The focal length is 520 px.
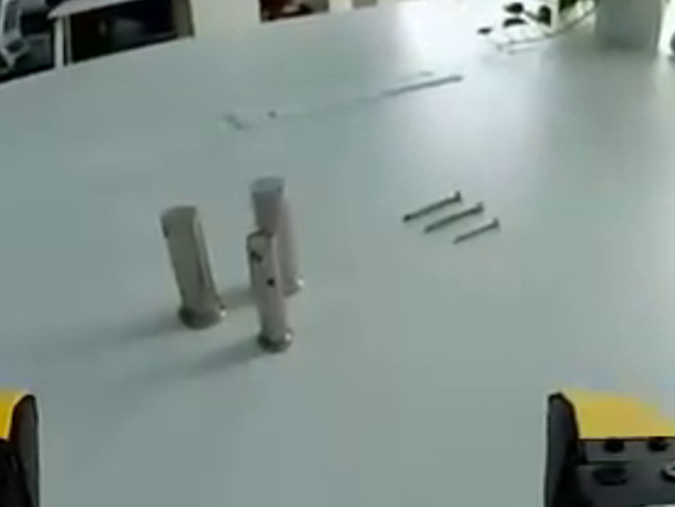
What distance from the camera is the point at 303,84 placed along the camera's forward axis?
2.045 ft

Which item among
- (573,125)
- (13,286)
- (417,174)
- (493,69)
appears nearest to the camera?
(13,286)

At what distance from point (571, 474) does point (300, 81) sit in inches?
24.62

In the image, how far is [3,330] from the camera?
262 mm

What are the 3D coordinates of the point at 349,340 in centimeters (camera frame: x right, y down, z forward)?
(0.7, 4.4, 26.0)

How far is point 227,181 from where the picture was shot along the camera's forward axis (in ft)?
1.36

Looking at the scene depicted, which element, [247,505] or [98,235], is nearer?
[247,505]

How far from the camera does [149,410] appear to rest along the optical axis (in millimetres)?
222

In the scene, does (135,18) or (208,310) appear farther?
(135,18)

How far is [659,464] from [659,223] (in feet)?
1.00

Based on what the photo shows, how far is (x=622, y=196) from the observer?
35.4cm

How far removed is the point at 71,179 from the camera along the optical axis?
43.5 centimetres

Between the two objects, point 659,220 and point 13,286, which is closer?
point 13,286

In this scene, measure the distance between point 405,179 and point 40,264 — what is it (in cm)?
28.1

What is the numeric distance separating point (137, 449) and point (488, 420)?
15.1cm

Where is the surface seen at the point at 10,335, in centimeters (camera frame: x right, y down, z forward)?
(-18.9, 5.5, 26.0)

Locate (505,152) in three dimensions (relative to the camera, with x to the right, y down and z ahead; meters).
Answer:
(0.148, -0.084, 0.429)

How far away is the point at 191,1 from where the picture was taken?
254.1 centimetres

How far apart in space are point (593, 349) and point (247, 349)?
0.574 feet

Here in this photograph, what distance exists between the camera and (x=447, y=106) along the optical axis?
1.736ft

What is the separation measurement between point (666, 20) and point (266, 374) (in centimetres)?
92.7

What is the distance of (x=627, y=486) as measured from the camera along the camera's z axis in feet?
0.23

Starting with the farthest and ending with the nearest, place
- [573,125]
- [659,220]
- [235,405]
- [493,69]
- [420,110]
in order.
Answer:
[493,69] > [420,110] > [573,125] > [659,220] > [235,405]
